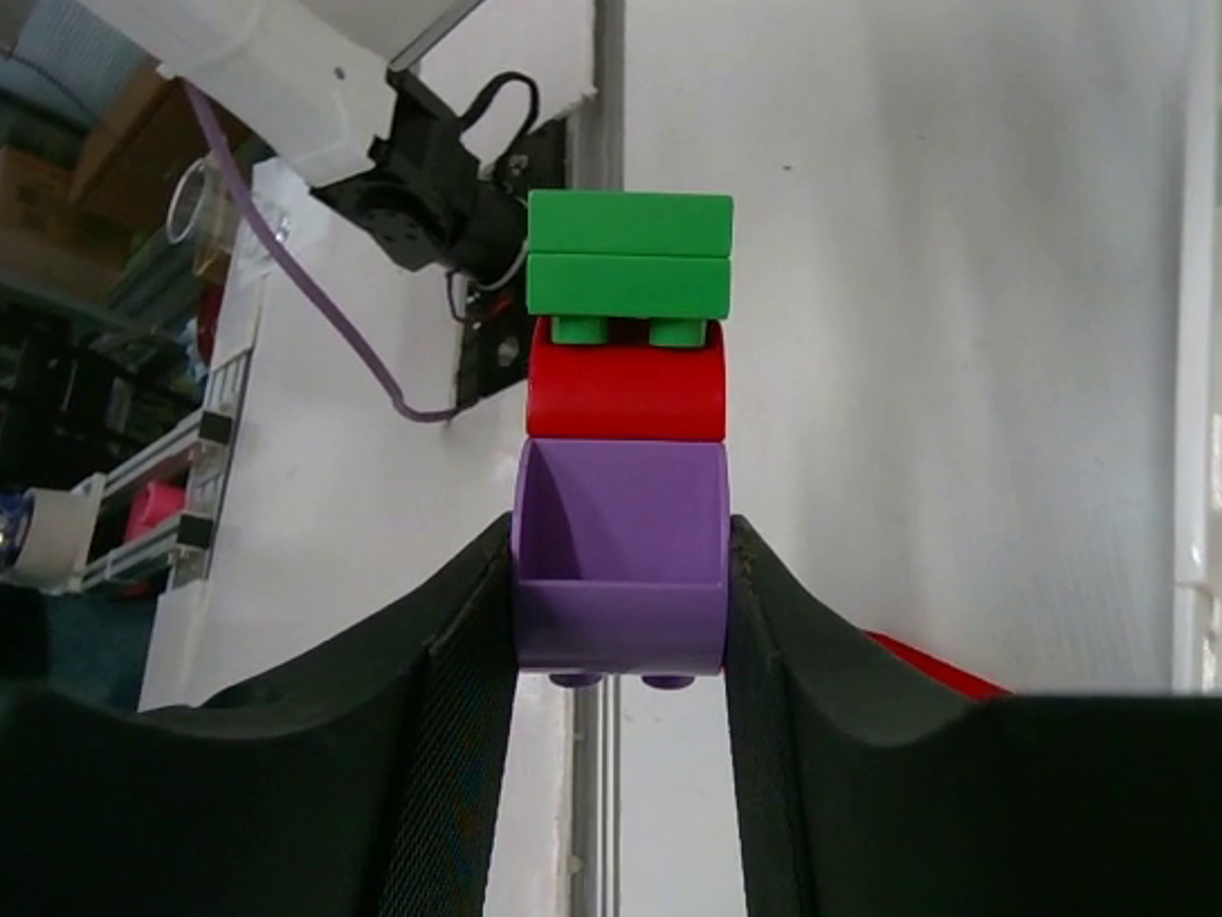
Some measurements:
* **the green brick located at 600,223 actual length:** 1.2 inches
